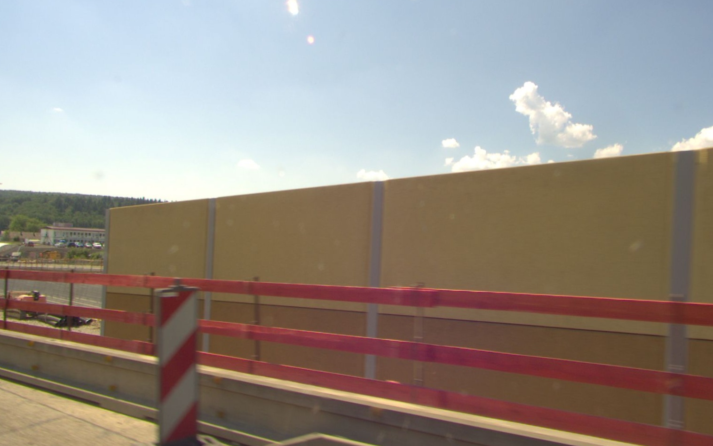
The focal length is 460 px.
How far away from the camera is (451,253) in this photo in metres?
8.02

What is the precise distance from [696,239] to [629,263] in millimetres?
858

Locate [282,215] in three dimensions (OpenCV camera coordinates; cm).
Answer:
(-165, -15, 1045)

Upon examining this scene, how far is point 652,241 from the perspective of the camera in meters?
6.27

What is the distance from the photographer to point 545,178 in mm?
7177

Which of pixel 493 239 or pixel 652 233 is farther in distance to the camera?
pixel 493 239

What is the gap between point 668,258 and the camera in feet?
20.2

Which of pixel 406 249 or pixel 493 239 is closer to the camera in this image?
pixel 493 239

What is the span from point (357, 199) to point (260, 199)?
9.10 feet

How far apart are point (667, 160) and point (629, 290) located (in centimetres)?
182

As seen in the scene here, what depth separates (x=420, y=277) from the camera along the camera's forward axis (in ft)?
27.4

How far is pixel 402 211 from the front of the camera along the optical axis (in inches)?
341

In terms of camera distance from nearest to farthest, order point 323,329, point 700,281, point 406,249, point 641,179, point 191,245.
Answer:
1. point 700,281
2. point 641,179
3. point 406,249
4. point 323,329
5. point 191,245

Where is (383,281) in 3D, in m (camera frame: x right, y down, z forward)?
(0.52, 1.09, 8.84)

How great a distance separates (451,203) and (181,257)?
25.7 feet

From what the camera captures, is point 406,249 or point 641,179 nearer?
point 641,179

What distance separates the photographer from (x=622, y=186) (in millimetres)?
6524

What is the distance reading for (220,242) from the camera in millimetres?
11659

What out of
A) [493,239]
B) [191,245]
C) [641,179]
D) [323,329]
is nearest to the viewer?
[641,179]

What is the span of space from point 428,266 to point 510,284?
5.02 feet

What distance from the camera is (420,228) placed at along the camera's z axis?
842 cm

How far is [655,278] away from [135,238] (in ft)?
43.0

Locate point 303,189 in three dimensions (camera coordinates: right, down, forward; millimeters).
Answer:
(-1154, -685, 10147)
